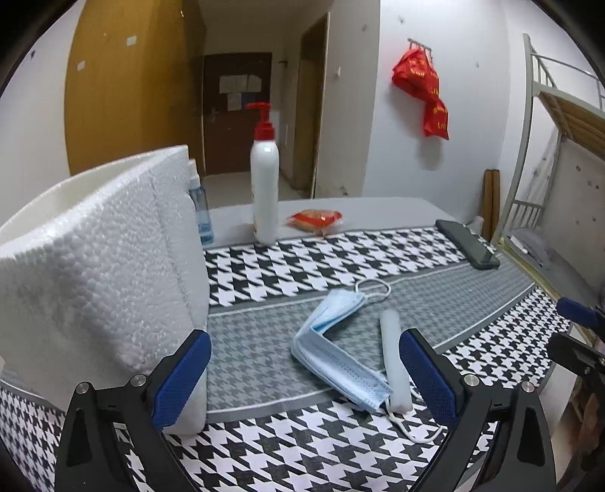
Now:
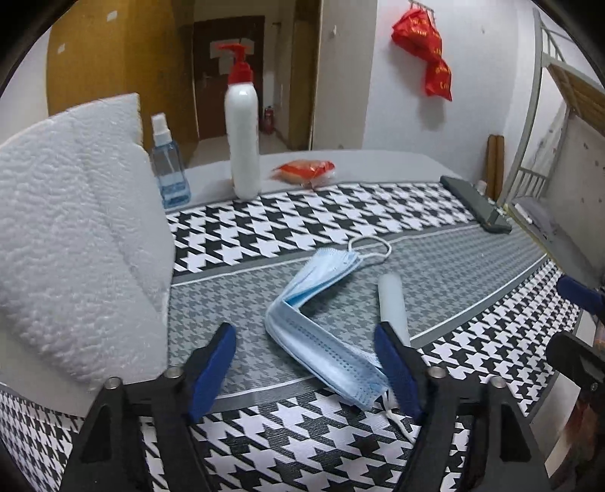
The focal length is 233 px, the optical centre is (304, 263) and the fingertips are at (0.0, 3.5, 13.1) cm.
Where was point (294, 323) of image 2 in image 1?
[318, 346]
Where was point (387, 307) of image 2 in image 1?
[387, 336]
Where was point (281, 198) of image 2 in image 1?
[297, 244]
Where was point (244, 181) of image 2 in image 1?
[266, 230]
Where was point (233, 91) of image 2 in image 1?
[258, 146]
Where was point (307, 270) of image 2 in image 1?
[323, 307]
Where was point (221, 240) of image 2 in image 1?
[247, 280]
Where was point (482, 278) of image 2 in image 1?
[469, 310]
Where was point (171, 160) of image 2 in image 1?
[199, 203]
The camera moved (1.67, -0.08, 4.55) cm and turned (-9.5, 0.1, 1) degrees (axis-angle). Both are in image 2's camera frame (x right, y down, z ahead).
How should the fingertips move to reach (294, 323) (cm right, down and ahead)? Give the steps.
Match in image 1: (318, 346)
Lens distortion: small
Without the rotation = (318, 346) rotated by (9.5, -0.1, -1) degrees = (318, 304)
Shift in x = 318 − 294 = 24 px
Pixels from centre = 318 − 304 = 14 px
Depth = (focal length × move right − pixels from centre × move ahead) ÷ shift = (233 × 1.67 − 14 × 4.55) ÷ 24 = (389.11 − 63.7) ÷ 24 = 325.41 ÷ 24 = 13.6 cm
Right of the camera = (x − centre x) × depth ÷ focal length = (294 − 304) × 13.6 ÷ 233 = -0.6 cm
Down from the camera = (y − centre y) × depth ÷ focal length = (323 − 263) × 13.6 ÷ 233 = 3.5 cm
Offset = (right, down, depth) − fingertips = (-0.6, 3.5, 13.6) − (0.0, 3.5, 13.1) = (-0.6, 0.0, 0.5) cm
Between the fingers? yes
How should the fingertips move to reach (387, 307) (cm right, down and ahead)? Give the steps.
Match in image 1: (387, 336)
Lens distortion: too large to triangulate
Depth ≈ 16.5 cm
Right of the camera ≈ 6.3 cm
Down from the camera ≈ 3.3 cm
Offset = (right, down, depth) − fingertips = (6.3, 3.3, 16.5) − (0.0, 3.5, 13.1) = (6.3, -0.2, 3.4) cm
Between the fingers? no
